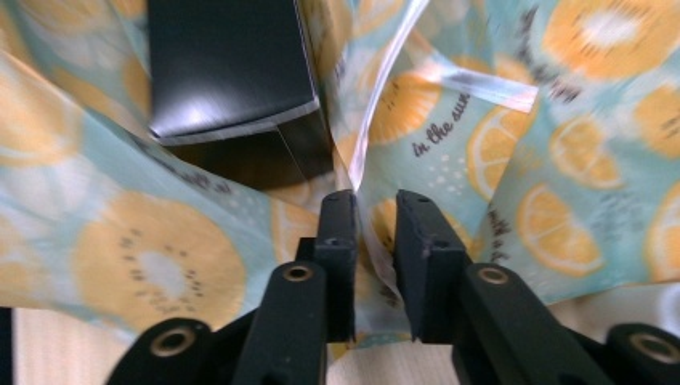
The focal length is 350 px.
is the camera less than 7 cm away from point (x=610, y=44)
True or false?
false
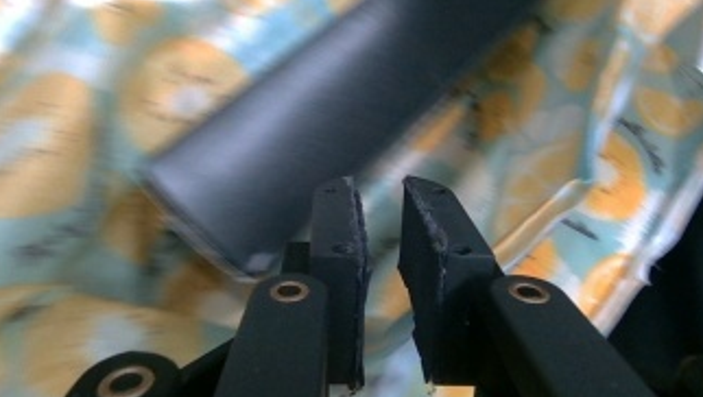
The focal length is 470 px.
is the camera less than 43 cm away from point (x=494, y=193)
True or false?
true
